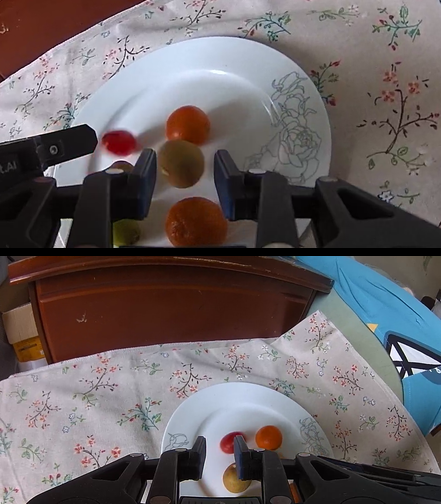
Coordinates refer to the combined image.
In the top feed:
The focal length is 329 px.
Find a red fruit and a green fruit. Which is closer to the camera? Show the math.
Red fruit: pixel (119, 141), depth ≈ 23.9 cm
Green fruit: pixel (124, 232), depth ≈ 18.0 cm
Compare the depths: 18.0 < 23.9
Answer: green fruit
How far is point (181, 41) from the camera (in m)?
0.29
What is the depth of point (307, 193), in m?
0.09
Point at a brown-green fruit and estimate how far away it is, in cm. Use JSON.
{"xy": [181, 162], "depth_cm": 18.5}
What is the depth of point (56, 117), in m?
0.31
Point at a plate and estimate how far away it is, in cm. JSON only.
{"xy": [230, 66], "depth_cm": 24.9}
